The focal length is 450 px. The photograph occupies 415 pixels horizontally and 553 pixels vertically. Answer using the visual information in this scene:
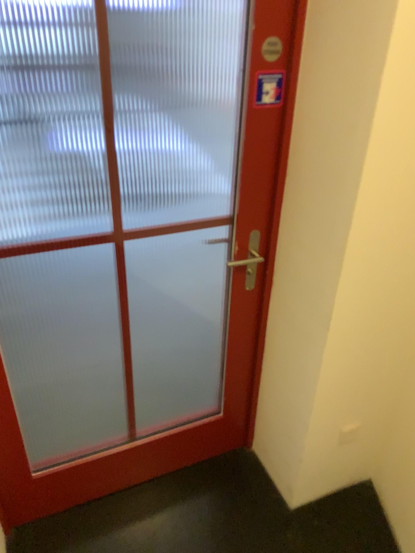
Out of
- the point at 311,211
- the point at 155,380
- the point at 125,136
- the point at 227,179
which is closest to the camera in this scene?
the point at 311,211

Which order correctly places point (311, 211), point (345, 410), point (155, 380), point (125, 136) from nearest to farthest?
point (311, 211)
point (345, 410)
point (155, 380)
point (125, 136)

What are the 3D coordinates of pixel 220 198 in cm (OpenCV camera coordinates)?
(7, -37, 231)

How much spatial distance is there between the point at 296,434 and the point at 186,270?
136 centimetres

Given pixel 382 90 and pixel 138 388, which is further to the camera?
pixel 138 388

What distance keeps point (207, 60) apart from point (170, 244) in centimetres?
110

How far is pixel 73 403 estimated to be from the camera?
2.21m

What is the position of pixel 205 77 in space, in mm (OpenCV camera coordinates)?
(-6, -901, 2111)

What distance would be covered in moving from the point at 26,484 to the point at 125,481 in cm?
39

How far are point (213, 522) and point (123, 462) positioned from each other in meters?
0.41

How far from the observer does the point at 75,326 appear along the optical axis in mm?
2734

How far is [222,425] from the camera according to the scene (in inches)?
74.5

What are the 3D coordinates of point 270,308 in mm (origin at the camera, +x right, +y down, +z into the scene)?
(229, 139, 1629)

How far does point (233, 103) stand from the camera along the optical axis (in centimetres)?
196

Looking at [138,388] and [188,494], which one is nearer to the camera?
[188,494]

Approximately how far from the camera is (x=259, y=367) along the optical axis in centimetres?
177

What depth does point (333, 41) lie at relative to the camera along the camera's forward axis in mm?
1087

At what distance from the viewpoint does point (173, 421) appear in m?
1.90

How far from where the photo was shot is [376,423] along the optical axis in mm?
1766

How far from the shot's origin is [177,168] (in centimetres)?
253

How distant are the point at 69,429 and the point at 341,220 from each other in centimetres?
159

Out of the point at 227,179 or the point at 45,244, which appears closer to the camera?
the point at 45,244

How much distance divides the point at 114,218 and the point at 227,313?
0.59 meters
